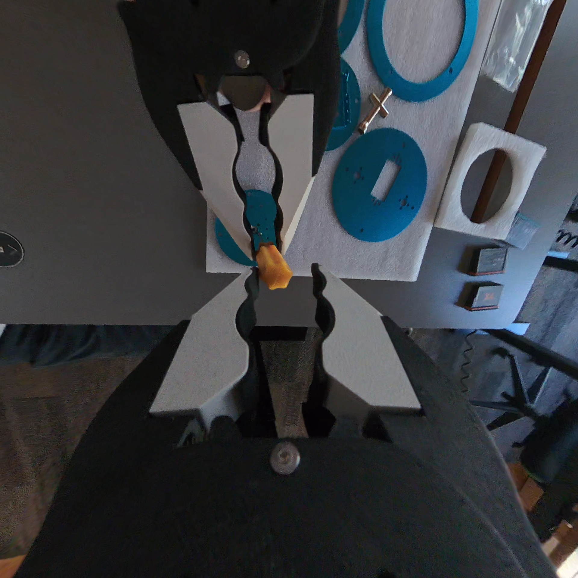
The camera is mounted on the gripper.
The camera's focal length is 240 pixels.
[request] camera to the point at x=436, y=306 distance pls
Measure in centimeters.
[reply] about 37.0 centimeters
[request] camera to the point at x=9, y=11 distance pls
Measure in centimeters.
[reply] about 17.3 centimeters
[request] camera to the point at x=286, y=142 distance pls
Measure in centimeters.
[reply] about 13.2 centimeters
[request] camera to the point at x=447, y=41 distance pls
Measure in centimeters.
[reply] about 24.3 centimeters
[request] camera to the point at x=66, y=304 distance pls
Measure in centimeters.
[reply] about 24.8 centimeters
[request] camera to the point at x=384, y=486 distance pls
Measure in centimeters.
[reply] about 4.6 centimeters
